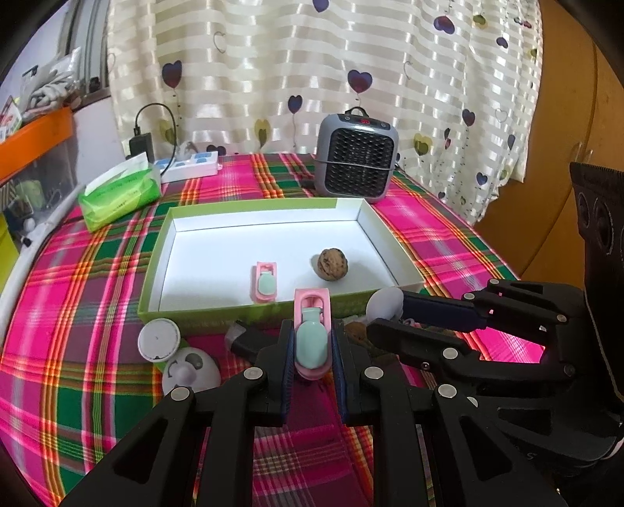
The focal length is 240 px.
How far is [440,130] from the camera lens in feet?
1.924

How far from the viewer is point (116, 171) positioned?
0.818ft

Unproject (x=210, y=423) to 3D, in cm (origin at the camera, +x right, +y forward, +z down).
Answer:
(-3.4, 6.3, 5.4)

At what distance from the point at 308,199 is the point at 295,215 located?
0.026 metres

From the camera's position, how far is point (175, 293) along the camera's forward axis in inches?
7.68

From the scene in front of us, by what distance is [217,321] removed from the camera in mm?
163

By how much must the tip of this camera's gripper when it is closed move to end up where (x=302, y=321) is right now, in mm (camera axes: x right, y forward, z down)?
(-4, -16, -7)

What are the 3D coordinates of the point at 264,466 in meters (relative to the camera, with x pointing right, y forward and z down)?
(-0.030, 0.110, 0.127)

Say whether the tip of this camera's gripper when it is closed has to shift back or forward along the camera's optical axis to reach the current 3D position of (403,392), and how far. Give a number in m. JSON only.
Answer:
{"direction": "back", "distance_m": 0.065}

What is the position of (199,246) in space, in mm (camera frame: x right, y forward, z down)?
(-124, 245, -21)

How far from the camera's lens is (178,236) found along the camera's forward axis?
0.825 ft

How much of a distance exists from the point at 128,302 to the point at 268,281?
14.3cm

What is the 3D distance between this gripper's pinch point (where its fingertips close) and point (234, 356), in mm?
75

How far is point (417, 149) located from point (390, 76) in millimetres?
256

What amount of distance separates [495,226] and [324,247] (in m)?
0.929

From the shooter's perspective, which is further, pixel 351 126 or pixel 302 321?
pixel 351 126

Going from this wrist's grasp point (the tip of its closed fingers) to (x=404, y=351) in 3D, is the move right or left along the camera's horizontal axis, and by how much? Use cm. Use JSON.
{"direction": "right", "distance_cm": 4.3}

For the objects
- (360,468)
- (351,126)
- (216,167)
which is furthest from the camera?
(216,167)

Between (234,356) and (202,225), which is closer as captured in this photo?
(234,356)

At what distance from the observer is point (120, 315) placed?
0.168m

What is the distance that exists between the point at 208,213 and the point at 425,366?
25.6cm

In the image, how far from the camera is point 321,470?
11.2 cm

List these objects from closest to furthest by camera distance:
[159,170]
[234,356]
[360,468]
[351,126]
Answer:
1. [360,468]
2. [234,356]
3. [351,126]
4. [159,170]

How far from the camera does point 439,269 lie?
0.896ft

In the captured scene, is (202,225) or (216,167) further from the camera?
(216,167)

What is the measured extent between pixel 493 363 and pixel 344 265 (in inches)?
6.45

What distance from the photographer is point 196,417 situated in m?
0.061
